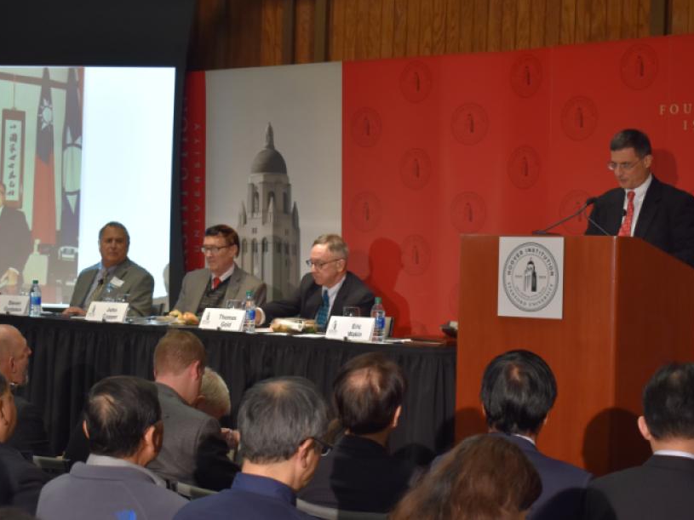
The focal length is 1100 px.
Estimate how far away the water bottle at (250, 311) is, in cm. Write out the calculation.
Endpoints: (251, 290), (249, 332)
Actual size: about 20.0 cm
Size in pixels = sqrt((251 - 249)^2 + (332 - 290)^2) = 42 px
Distance from the camera = focal length * actual size / size in pixels = 1100 * 20.0 / 42 = 523.8 cm
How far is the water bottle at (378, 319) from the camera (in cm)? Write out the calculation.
Endpoints: (377, 296), (379, 341)
Actual size: about 19.6 cm
Size in pixels = sqrt((379 - 377)^2 + (341 - 296)^2) = 45 px
Distance from the camera = focal length * actual size / size in pixels = 1100 * 19.6 / 45 = 479.1 cm
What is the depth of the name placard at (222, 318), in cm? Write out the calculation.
Endpoints: (200, 317), (244, 320)
Actual size: about 21.2 cm
Size in pixels = sqrt((244 - 200)^2 + (320 - 317)^2) = 44 px
Distance from the camera = focal length * actual size / size in pixels = 1100 * 21.2 / 44 = 530.0 cm
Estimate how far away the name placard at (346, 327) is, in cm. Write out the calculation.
Endpoints: (326, 327), (373, 330)
Actual size: about 20.3 cm
Size in pixels = sqrt((373 - 326)^2 + (330 - 327)^2) = 47 px
Distance from the camera = focal length * actual size / size in pixels = 1100 * 20.3 / 47 = 475.1 cm
